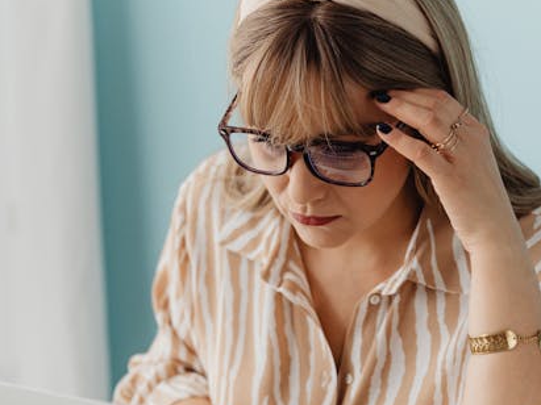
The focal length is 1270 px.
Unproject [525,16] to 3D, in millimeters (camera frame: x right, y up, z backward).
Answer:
(398, 290, -2020)

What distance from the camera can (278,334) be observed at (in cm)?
159

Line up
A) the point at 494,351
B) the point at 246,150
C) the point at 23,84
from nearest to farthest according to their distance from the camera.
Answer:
1. the point at 494,351
2. the point at 246,150
3. the point at 23,84

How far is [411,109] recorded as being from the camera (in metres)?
1.34

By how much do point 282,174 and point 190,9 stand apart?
1025mm

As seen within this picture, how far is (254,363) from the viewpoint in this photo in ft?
5.28

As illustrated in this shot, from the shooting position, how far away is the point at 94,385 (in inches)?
98.9

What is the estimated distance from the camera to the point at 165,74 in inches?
95.7

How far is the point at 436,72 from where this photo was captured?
1432mm

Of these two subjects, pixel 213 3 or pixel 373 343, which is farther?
pixel 213 3

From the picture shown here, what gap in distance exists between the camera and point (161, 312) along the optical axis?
1741 millimetres

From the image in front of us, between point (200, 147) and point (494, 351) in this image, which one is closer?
point (494, 351)

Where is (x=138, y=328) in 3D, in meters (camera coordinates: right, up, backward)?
(-0.27, -0.26, -2.58)

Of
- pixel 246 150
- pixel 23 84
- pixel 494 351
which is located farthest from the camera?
pixel 23 84

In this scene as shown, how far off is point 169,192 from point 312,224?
1.06 m

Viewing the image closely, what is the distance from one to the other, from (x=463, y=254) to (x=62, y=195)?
1.10 metres

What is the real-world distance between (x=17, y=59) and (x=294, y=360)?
1.00m

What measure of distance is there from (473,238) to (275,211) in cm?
37

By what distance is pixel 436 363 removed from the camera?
59.1 inches

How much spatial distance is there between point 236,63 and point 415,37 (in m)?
0.21

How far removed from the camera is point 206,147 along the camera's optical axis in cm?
241

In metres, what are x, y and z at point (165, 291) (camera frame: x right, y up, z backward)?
(-0.14, -0.12, -1.74)

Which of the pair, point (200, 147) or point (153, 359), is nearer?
point (153, 359)
